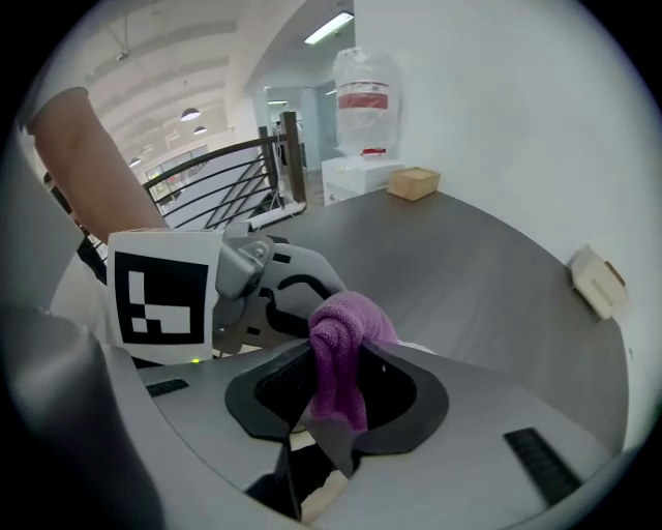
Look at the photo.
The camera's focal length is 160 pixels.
The bunched purple cloth @ <347, 321> appears at a camera distance of 3.7 inches.
Pixel <301, 291> appears at a camera distance of 9.7 inches.
Pixel <298, 344> appears at a camera distance of 3.6 inches.
Pixel <456, 193> appears at a camera distance of 20.6 inches.
Pixel <243, 133> appears at a camera distance of 96.1 inches.
Pixel <369, 118> appears at a camera distance of 17.9 inches.
Comparing pixel <464, 180> and pixel <274, 263>, the more distant object is pixel <464, 180>.
